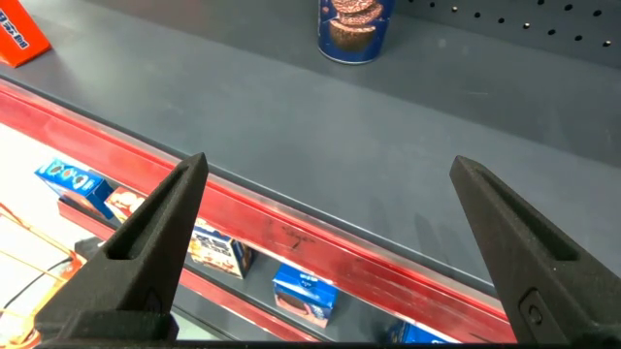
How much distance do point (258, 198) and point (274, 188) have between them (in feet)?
0.05

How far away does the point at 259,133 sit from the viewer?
276mm

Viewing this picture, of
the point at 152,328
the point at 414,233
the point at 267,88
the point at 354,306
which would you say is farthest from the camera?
the point at 354,306

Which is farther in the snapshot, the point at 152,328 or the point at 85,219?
the point at 85,219

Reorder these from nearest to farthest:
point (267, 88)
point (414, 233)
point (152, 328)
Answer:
1. point (152, 328)
2. point (414, 233)
3. point (267, 88)

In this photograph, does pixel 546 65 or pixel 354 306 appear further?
pixel 354 306

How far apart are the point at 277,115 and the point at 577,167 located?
0.873 ft

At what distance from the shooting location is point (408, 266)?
22.0 cm

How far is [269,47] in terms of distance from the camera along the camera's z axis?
0.35 m

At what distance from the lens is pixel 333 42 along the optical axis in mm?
318

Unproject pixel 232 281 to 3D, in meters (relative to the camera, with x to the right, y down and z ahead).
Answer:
(-0.139, 0.198, 0.586)

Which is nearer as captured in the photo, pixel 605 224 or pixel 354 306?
pixel 605 224

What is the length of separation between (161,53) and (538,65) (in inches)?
16.18

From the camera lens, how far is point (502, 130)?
29.6 centimetres

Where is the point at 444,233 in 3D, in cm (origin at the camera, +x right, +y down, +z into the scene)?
(9.9, 4.3, 23.2)

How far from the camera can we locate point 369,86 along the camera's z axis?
319mm

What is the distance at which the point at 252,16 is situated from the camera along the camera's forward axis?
14.96 inches

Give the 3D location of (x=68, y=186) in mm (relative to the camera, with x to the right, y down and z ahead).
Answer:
(-451, 24, 601)

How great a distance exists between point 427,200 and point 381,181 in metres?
0.04

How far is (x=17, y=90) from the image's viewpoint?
0.959ft

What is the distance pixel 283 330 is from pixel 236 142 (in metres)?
0.42

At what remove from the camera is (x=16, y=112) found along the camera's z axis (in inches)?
11.92

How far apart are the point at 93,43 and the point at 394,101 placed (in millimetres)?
319
